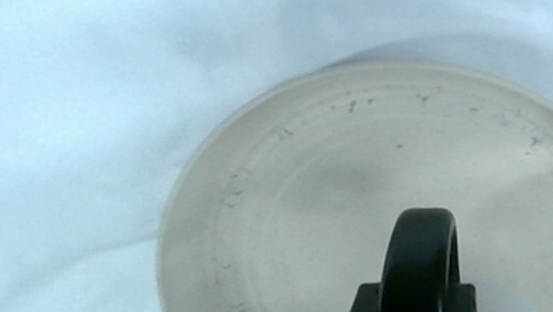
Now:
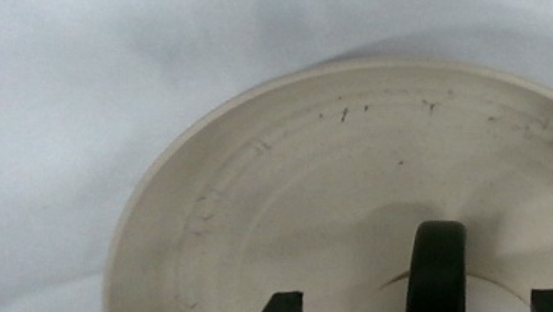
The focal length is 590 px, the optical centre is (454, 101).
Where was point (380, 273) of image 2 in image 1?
[383, 238]
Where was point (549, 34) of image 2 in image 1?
[520, 38]
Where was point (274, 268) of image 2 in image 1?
[295, 235]
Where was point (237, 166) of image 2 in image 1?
[264, 149]
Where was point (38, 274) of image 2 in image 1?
[98, 241]
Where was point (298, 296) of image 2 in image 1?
on the gripper
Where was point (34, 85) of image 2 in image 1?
[95, 84]
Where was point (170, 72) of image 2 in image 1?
[208, 72]
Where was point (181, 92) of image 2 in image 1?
[217, 88]
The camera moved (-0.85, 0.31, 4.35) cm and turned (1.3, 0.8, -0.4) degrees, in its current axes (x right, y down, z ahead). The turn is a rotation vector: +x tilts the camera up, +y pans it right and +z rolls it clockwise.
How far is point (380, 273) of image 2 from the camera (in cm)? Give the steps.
In image 1: (383, 238)
Lens distortion: small
Corrected for the turn = (383, 238) rotated by (-1.3, -0.8, 0.4) degrees = (373, 252)
Disparity in y = 252 - 273 = -21 px
Pixels from centre = 252 - 101 = 151 px
Depth = (focal length · move down - pixels from centre · move ahead) / disparity = (590 · 0.31 - 151 · 4.35) / (-21) = (182.9 - 656.85) / (-21) = -473.95 / (-21) = 22.6 cm
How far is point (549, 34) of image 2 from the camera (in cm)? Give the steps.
In image 1: (520, 38)
Lens distortion: small
Corrected for the turn = (520, 38) rotated by (-1.3, -0.8, 0.4) degrees = (512, 52)
Disparity in x = 512 - 549 = -37 px
Pixels from centre = 512 - 454 = 58 px
Depth = (focal length · move right - pixels from centre · move ahead) / disparity = (590 · (-0.85) - 58 · 4.35) / (-37) = (-501.5 - 252.3) / (-37) = -753.8 / (-37) = 20.4 cm
